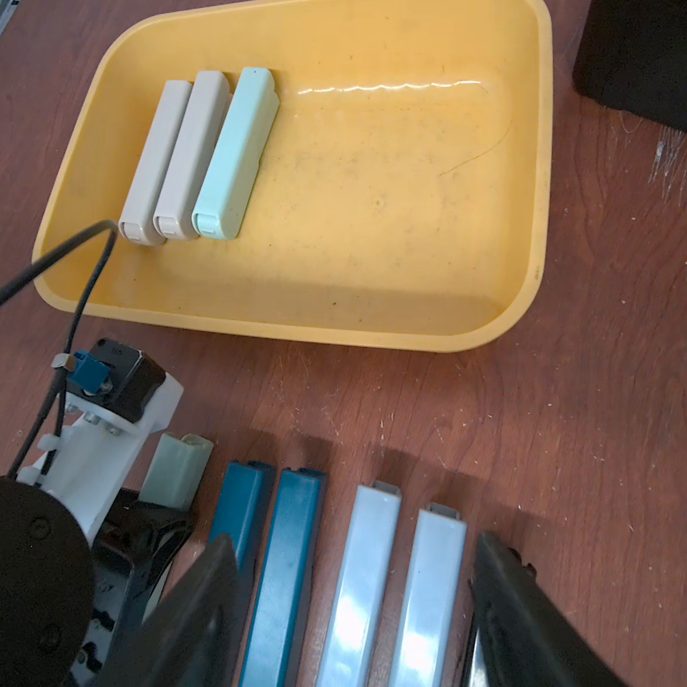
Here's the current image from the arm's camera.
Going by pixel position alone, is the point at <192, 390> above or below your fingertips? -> In the frame, the point at <192, 390> is above the fingertips.
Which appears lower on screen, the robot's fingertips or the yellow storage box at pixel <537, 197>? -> In the picture, the robot's fingertips appear lower than the yellow storage box at pixel <537, 197>.
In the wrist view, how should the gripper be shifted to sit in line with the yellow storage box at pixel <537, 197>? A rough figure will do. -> Roughly 9 centimeters to the right and 6 centimeters up.
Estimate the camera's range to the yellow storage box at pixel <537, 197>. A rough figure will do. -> Approximately 21 centimeters.
